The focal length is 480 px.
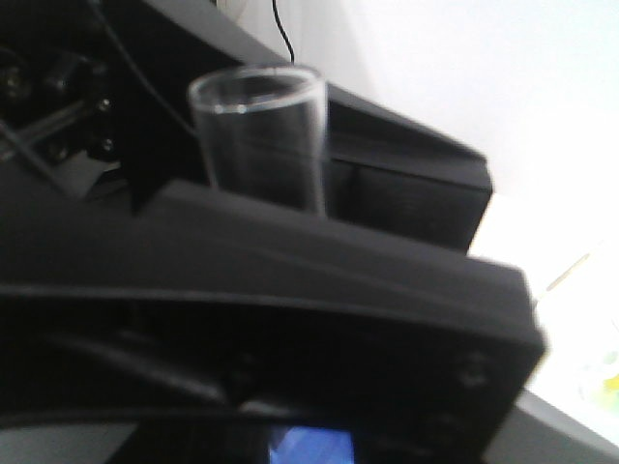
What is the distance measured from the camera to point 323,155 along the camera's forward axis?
0.100 meters

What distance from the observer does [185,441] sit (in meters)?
0.084

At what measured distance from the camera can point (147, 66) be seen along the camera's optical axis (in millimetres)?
109

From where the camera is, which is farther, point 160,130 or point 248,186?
point 160,130

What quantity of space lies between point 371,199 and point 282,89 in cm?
3.4

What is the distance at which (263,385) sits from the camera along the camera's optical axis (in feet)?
0.202

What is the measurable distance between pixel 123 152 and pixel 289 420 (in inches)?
3.63

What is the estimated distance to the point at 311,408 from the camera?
0.064 metres

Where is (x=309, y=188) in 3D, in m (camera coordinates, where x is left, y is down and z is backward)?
(0.000, -0.006, -0.098)

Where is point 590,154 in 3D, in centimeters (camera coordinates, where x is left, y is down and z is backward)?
(-35.3, -8.1, -60.8)

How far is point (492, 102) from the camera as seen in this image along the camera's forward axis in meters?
0.683

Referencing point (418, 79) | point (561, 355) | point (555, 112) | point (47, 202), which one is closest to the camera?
point (47, 202)

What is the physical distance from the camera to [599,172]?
0.606 m

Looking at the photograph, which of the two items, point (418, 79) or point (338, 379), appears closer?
point (338, 379)

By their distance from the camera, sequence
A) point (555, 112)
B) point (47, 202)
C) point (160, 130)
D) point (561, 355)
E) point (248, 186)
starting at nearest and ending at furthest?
point (47, 202) → point (248, 186) → point (160, 130) → point (561, 355) → point (555, 112)

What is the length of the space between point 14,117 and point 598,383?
531mm

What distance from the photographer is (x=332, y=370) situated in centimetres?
6.1

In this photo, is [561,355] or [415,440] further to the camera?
[561,355]

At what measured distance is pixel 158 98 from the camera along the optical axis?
115 mm

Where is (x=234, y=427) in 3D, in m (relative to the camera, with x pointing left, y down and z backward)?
(0.014, 0.039, -0.089)

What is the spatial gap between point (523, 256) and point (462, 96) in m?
0.251

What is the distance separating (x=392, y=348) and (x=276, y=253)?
1.8 cm
